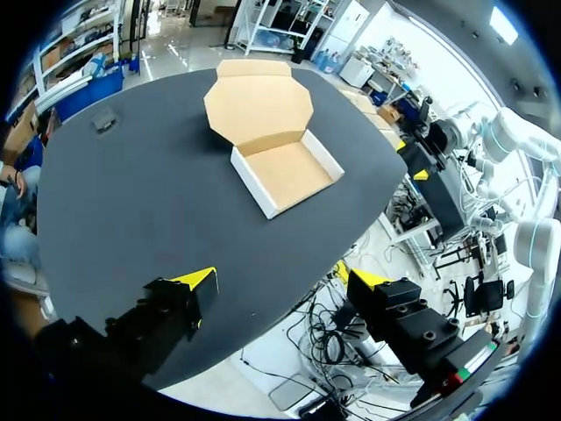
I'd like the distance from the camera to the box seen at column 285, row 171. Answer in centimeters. 38.0
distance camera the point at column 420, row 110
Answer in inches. 98.4
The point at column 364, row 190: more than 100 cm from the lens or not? No
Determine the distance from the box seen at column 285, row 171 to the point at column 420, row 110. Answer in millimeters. 3857
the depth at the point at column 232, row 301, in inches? 9.5
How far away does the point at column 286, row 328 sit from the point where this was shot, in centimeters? 80.8
